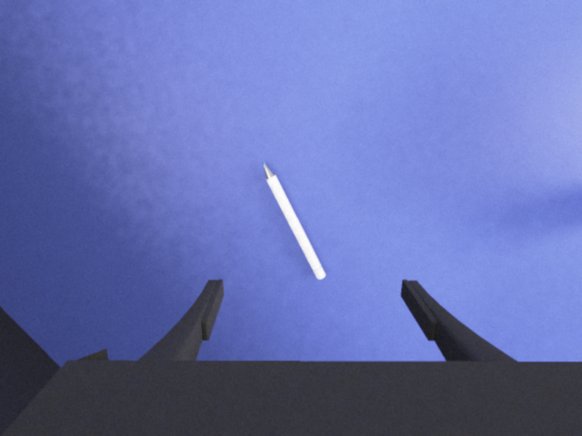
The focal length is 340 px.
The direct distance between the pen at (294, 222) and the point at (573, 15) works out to 29.9 centimetres.
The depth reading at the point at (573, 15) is 30.1 centimetres.
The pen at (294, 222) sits 31.9 centimetres from the camera.
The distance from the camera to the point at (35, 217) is 30.5 centimetres.
